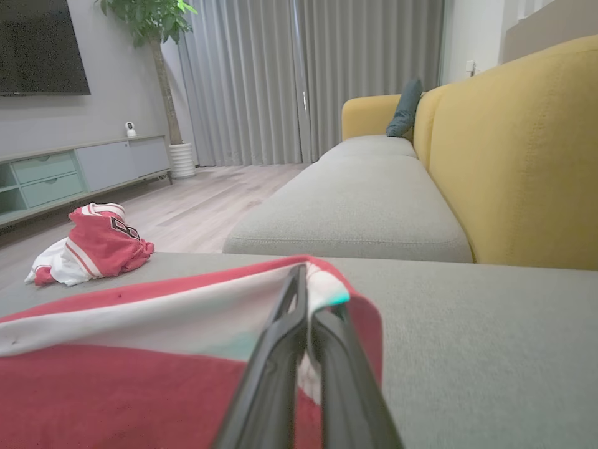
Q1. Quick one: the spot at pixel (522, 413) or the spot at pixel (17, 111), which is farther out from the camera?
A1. spot at pixel (17, 111)

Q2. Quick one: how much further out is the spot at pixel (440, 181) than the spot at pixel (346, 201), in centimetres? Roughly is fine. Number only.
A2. 31

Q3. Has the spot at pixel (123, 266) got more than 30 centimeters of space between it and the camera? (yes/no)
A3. yes

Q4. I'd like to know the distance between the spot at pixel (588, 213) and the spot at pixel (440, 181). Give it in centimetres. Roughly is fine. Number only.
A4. 67

